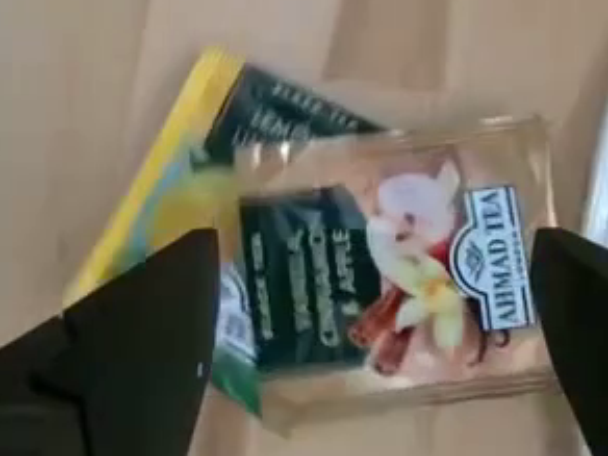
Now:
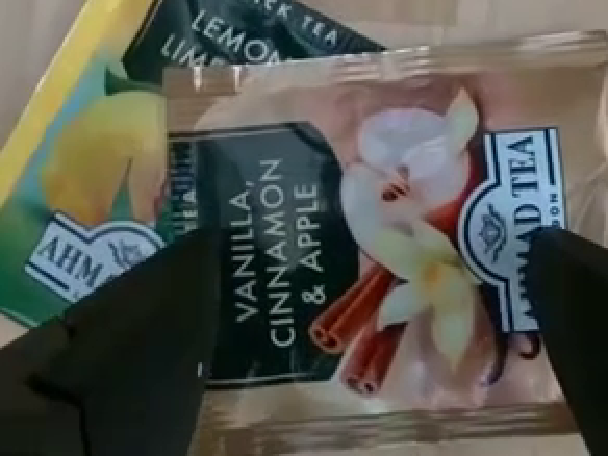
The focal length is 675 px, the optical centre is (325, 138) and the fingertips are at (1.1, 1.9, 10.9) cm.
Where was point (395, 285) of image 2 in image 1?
[407, 299]
